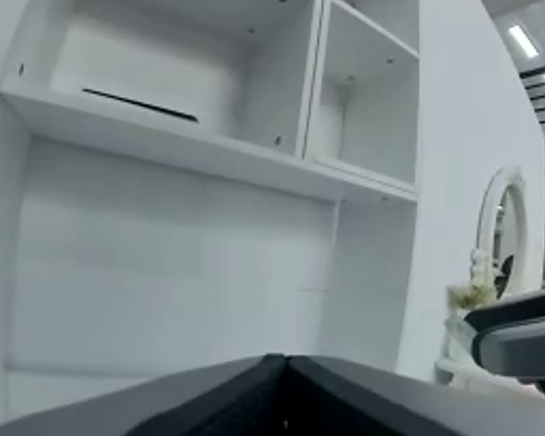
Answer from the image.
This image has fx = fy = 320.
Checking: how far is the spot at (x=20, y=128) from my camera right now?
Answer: 40 centimeters.
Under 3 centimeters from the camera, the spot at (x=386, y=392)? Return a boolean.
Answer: False
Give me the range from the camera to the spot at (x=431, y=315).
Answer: 106 centimeters.
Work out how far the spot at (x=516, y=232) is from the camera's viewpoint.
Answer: 151 centimeters.
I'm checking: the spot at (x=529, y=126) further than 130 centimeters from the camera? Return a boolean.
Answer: True
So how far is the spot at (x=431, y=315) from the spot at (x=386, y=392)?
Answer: 116 centimeters.
